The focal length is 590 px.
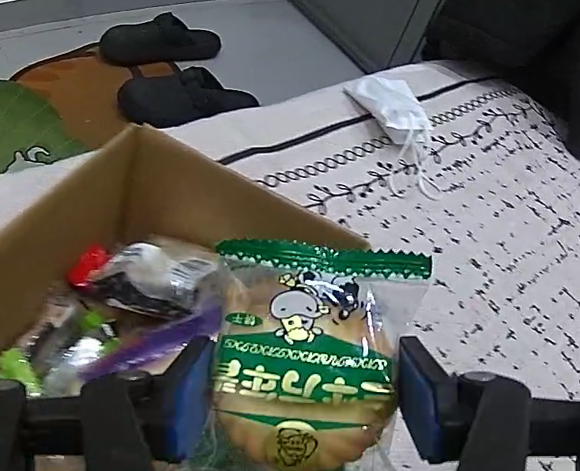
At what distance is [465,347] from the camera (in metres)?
0.386

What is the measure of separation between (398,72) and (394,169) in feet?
0.500

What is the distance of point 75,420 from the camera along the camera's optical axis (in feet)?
0.295

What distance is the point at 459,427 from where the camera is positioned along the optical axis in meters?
0.097

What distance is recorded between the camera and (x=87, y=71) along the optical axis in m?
1.146

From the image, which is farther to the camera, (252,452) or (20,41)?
(20,41)

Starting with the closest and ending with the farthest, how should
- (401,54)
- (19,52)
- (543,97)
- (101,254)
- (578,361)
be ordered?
(101,254)
(578,361)
(543,97)
(19,52)
(401,54)

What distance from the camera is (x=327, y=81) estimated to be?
1.379 metres

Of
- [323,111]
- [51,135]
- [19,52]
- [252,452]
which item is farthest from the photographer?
[19,52]

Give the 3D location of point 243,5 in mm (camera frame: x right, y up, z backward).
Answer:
(-129, 624, -1508)

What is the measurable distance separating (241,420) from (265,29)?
1.448 metres

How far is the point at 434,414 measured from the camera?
0.101 meters

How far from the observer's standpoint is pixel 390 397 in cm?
12.7

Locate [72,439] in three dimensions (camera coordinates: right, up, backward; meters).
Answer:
(-0.037, -0.035, -0.090)

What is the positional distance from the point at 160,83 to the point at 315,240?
2.865 ft

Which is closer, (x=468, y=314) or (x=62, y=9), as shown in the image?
(x=468, y=314)

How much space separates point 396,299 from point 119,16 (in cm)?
135.8

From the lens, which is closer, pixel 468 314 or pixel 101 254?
pixel 101 254

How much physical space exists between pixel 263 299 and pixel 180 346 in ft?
0.437

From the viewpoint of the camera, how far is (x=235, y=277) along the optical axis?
0.146 metres

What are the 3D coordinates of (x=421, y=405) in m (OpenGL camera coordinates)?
(0.026, -0.033, -0.110)

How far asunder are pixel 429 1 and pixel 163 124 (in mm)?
665

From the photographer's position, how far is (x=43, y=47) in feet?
3.829
